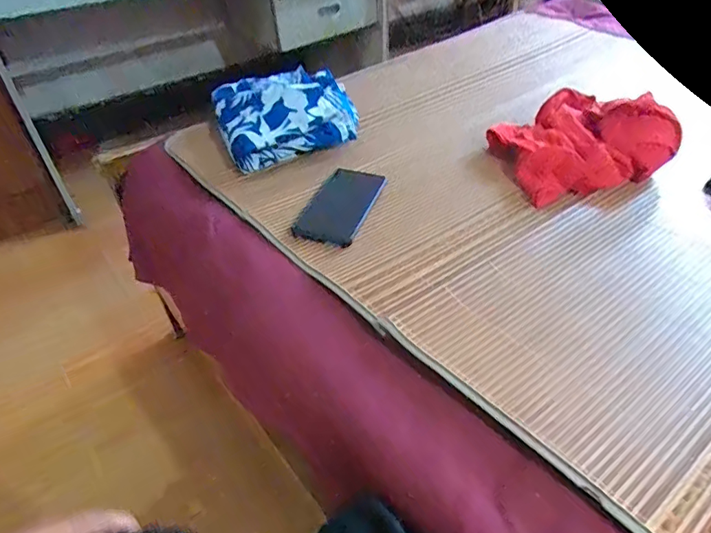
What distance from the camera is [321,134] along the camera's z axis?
28.62 inches

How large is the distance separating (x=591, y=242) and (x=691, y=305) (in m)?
0.117

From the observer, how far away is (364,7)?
1.494 metres

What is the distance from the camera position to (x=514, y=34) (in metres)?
1.036

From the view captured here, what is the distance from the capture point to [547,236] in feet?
1.873

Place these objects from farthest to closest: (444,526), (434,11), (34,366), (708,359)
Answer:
(434,11) > (34,366) > (708,359) > (444,526)

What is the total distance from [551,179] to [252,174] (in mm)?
404

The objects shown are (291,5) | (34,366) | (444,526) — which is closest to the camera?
(444,526)

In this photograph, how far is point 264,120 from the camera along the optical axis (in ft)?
2.280

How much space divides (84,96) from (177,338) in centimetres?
110.9

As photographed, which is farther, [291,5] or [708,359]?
[291,5]

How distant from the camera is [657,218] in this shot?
59.7 cm

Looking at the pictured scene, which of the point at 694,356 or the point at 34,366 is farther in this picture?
the point at 34,366

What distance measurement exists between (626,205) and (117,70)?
1.610m

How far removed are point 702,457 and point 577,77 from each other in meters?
0.791

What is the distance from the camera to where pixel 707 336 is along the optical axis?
0.463 m

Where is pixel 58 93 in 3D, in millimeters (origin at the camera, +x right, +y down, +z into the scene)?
(-942, -548, 1552)

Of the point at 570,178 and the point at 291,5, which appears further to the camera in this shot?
the point at 291,5

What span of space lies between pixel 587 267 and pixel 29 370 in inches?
42.92

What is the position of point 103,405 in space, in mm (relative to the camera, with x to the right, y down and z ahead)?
(-481, 266, 936)

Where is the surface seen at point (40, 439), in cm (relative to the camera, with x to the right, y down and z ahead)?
(-57.7, 31.7, 89.9)

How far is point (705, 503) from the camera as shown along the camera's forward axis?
1.120ft

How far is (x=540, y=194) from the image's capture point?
61.5 centimetres
